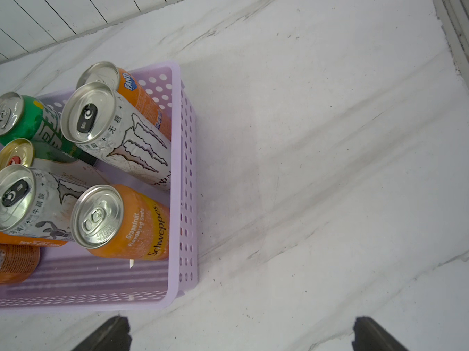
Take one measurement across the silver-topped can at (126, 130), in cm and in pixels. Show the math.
Actual size ~ 5.2 cm
Edge pixels: (108, 162), (138, 111)
Size in pixels = sqrt((138 - 108)**2 + (162 - 111)**2) = 59 px
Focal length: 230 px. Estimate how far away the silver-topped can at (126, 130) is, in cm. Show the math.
Distance from the camera = focal length * actual size / size in pixels = 230 * 5.2 / 59 = 20.3 cm
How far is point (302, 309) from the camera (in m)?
0.254
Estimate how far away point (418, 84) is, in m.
0.288
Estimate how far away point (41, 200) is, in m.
0.196
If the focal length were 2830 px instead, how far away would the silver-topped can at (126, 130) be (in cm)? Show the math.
Distance from the camera = focal length * actual size / size in pixels = 2830 * 5.2 / 59 = 249.4 cm
